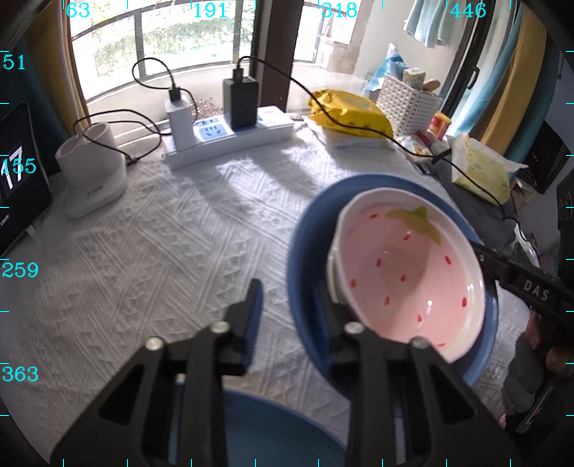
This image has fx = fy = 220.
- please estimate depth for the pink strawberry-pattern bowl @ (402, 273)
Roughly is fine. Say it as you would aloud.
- sixteen centimetres
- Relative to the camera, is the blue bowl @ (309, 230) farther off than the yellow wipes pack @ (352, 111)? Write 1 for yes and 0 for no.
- 0
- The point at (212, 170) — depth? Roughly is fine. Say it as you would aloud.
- twenty-five centimetres
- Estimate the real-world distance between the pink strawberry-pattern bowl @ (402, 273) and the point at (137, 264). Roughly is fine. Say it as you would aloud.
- twenty-three centimetres
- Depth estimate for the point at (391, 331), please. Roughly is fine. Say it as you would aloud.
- fourteen centimetres
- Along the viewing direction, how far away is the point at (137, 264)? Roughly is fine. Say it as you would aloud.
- seventeen centimetres
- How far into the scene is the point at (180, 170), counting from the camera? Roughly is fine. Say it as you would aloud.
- twenty-four centimetres
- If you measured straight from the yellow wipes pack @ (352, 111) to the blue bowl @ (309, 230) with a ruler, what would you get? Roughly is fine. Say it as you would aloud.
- twenty-three centimetres
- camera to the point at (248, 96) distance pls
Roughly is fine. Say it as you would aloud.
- twenty-three centimetres
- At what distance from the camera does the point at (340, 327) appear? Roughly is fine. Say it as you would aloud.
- eight centimetres
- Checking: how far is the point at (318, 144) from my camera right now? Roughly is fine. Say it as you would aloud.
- thirty-one centimetres
